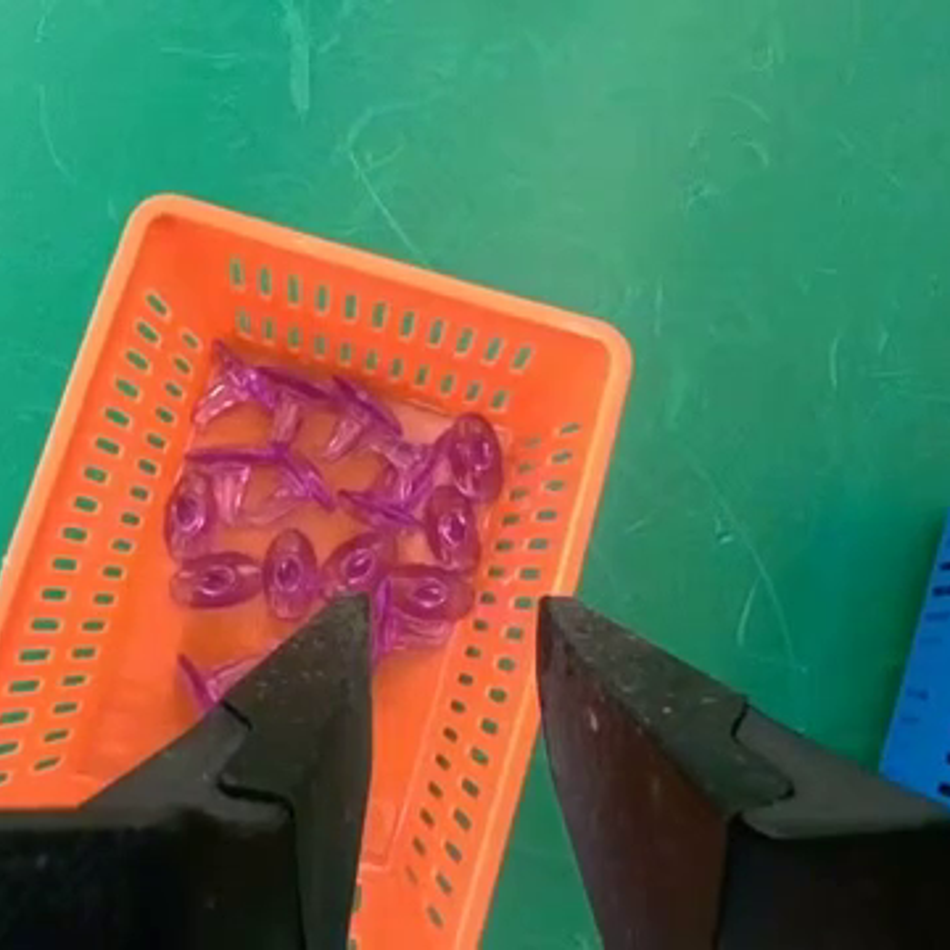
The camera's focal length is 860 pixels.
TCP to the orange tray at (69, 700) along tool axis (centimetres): 8.2
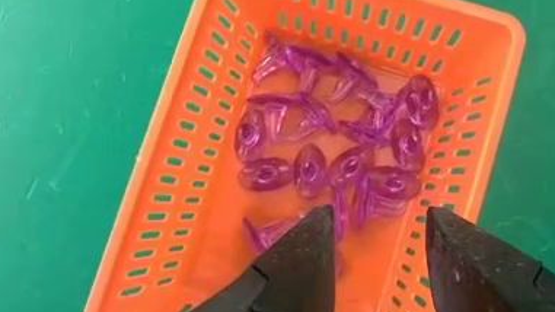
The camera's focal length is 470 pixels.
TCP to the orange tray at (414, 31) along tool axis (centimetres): 9.1
